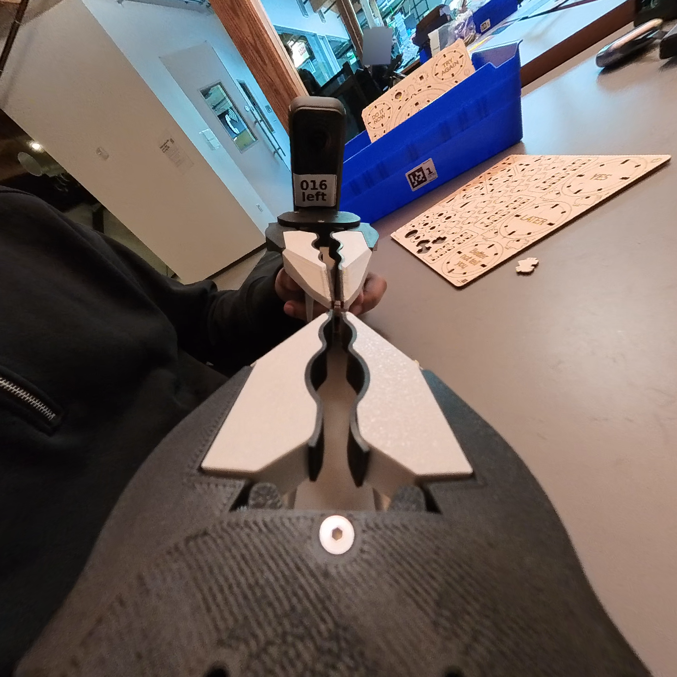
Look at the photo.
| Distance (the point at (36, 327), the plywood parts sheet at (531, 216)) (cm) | 44.0 |
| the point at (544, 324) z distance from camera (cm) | 18.4 |
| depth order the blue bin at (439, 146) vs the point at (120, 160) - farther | point at (120, 160) |
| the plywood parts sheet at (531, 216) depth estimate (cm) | 26.3 |
